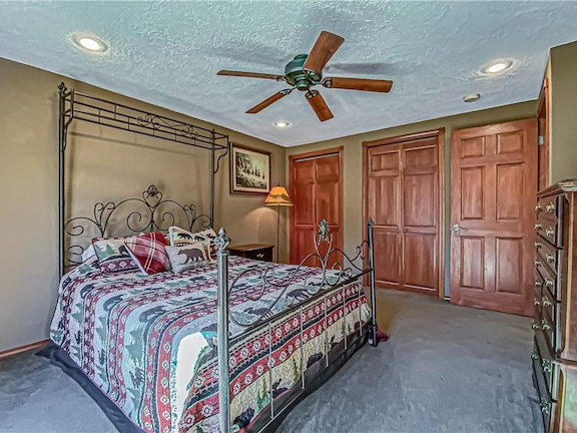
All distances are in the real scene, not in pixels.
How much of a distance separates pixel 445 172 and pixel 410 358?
2617 millimetres

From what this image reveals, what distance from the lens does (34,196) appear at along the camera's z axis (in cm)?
242

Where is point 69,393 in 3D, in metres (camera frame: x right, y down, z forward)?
(-1.44, 1.16, 1.82)

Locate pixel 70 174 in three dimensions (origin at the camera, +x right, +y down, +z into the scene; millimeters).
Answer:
(-2073, -395, 2633)

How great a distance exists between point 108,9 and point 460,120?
3987 millimetres

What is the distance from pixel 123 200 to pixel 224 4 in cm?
223

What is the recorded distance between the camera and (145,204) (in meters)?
3.23

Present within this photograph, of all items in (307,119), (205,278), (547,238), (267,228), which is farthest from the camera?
(267,228)

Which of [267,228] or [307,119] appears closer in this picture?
[307,119]

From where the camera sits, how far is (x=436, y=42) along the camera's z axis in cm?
218

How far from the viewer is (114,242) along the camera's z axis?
254 centimetres

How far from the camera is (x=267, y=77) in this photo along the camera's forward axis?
6.99 feet

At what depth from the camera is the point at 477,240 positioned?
3.60 metres

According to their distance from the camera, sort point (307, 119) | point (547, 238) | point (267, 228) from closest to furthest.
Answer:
1. point (547, 238)
2. point (307, 119)
3. point (267, 228)

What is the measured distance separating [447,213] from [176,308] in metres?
3.68

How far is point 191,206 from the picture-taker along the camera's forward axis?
148 inches

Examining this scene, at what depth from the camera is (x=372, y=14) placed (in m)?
1.84

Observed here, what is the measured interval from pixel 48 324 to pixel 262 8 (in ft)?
10.1

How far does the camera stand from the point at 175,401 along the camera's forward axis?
3.92 ft

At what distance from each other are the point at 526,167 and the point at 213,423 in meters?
3.95

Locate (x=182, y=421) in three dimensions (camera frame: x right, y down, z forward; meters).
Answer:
(-0.44, 0.86, 1.17)

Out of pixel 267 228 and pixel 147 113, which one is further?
pixel 267 228

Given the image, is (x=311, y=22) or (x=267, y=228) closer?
(x=311, y=22)
